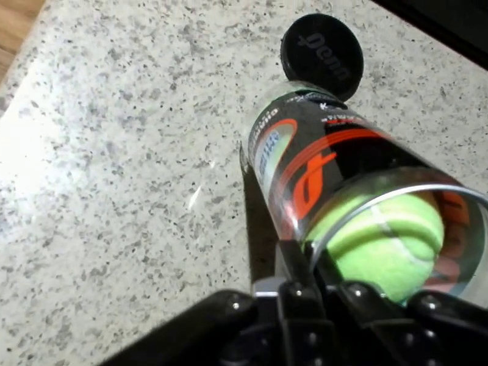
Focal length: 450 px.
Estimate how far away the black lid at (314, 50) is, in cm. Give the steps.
True size ≈ 7.7 cm
Opposite edges: (284, 36), (362, 72)
Size in the image = √((362 - 284)² + (72 - 36)²) = 86 px
Distance from the camera = focal length · true size / size in the image = 450 · 7.7 / 86 = 40.3 cm
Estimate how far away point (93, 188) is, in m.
0.314
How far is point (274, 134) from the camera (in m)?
0.227
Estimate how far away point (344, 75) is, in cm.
38.5
